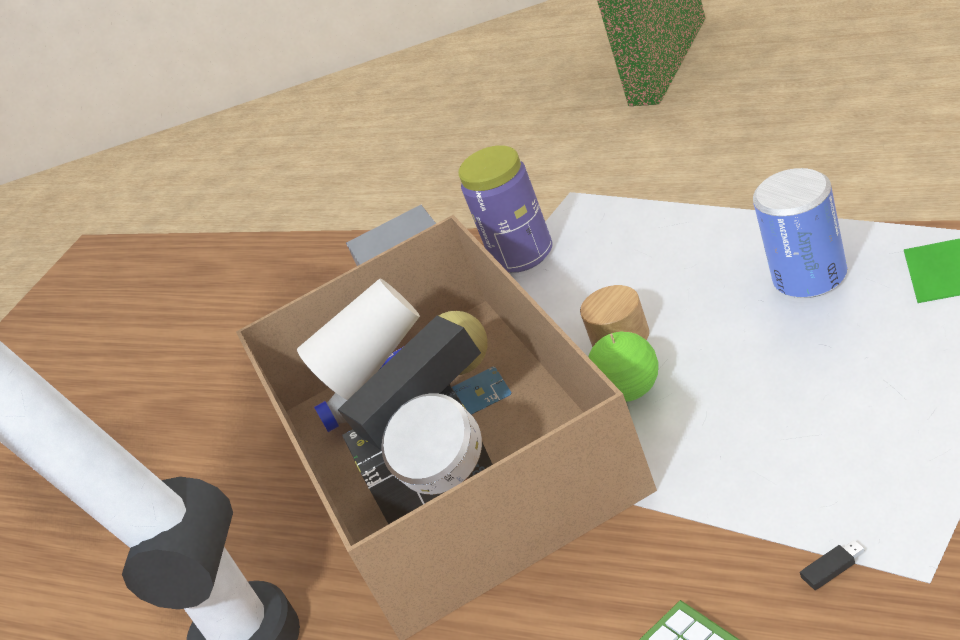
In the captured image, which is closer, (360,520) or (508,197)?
(360,520)

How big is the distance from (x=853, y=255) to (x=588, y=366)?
0.351 m

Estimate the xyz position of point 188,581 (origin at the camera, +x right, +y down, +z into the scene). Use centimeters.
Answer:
(-23.6, 21.2, 104.6)

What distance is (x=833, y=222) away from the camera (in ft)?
4.047

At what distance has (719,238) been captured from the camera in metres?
1.396

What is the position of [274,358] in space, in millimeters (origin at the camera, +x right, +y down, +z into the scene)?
(-218, 41, 1369)

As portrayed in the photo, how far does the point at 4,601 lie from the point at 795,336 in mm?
838

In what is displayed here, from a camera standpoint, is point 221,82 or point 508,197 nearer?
point 508,197

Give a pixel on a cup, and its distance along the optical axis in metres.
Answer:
[359,339], 1.254 metres

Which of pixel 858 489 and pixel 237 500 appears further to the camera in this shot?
pixel 237 500

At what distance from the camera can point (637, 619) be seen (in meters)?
1.045

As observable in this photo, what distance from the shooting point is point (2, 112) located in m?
3.800

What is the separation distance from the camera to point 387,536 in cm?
104.5

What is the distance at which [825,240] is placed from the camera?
1233mm

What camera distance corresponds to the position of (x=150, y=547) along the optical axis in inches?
40.46

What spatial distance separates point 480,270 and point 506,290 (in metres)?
0.086

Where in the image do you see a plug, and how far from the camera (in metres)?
(831,564), 1.013 metres

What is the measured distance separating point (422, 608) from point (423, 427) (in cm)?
15.5

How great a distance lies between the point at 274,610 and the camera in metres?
1.136
